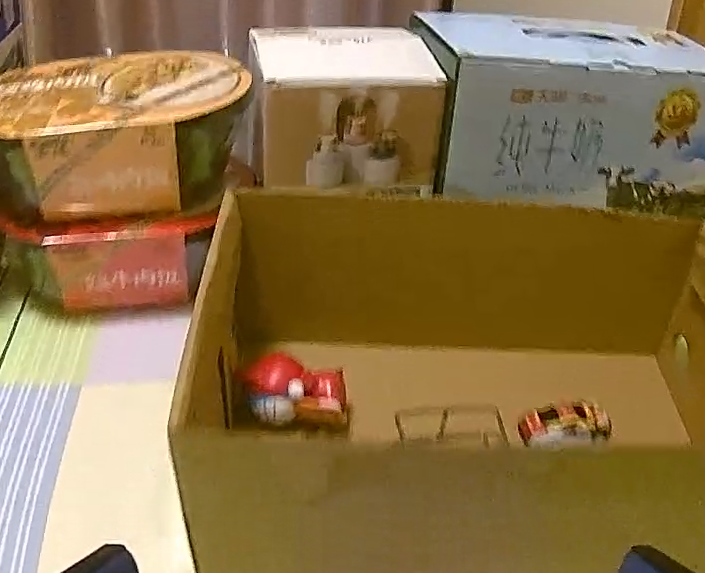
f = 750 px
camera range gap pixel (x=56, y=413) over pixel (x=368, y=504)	14.9 cm
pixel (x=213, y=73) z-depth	52.1 cm
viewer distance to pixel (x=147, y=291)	56.2 cm
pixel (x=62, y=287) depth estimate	53.8 cm
